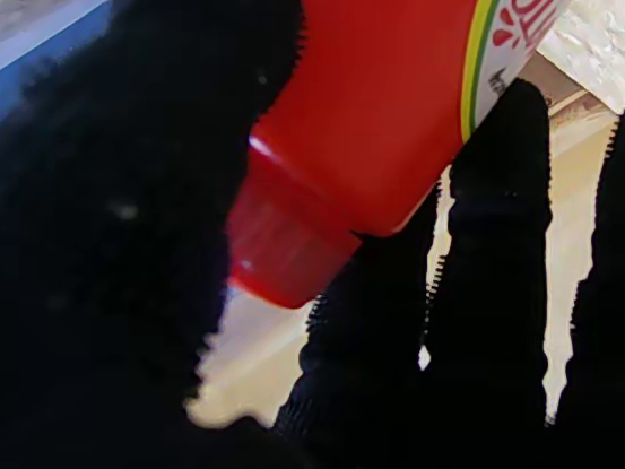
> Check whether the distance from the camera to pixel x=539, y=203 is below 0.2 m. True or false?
True
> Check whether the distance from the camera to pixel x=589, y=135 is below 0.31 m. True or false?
False
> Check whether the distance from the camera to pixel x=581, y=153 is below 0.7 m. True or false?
True
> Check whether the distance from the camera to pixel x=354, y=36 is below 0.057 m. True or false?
False
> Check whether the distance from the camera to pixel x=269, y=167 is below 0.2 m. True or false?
True
